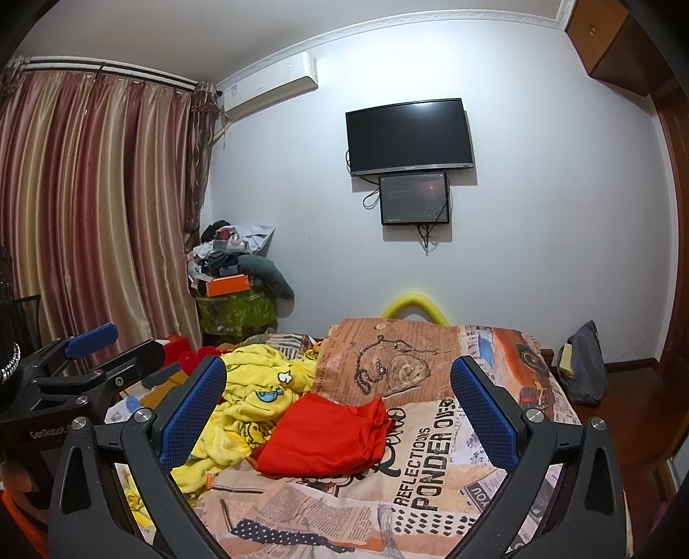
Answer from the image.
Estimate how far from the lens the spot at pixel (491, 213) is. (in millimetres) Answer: The estimated depth of the spot at pixel (491, 213) from the camera is 1232 millimetres.
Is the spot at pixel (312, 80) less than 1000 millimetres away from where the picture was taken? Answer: No.
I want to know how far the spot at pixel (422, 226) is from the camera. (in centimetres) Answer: The spot at pixel (422, 226) lies at roughly 141.2 centimetres from the camera.
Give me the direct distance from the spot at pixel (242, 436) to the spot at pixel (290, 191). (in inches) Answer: The Euclidean distance from the spot at pixel (242, 436) to the spot at pixel (290, 191) measures 61.5 inches.
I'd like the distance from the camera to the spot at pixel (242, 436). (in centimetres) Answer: Measured from the camera, the spot at pixel (242, 436) is 46.9 centimetres away.
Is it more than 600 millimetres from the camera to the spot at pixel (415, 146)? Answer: Yes.
